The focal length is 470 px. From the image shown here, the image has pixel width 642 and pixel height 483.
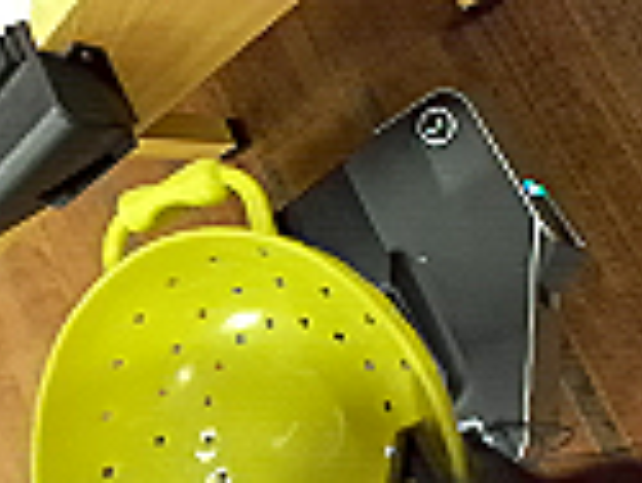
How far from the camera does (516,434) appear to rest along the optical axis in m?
0.585

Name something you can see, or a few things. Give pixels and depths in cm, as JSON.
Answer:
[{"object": "yellow colander", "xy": [243, 377], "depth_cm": 17.6}]

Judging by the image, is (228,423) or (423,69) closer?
(228,423)

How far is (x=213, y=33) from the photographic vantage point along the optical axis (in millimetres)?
352

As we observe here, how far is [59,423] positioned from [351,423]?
96mm

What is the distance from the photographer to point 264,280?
0.557 feet

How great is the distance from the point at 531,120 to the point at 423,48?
0.271m

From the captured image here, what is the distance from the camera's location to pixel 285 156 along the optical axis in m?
1.187

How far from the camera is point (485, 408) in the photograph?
65.0cm

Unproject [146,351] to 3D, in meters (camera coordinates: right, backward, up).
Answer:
(-0.059, -0.165, -0.038)

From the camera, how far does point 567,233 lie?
64.9 centimetres

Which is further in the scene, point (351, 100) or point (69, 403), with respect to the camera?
point (351, 100)

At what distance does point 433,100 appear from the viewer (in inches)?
26.67

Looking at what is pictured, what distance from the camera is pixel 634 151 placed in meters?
0.776

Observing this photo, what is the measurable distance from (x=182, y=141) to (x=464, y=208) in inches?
25.70

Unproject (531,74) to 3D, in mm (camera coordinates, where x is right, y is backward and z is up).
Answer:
(398, -844, 317)

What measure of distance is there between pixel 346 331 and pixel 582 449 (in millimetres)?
974
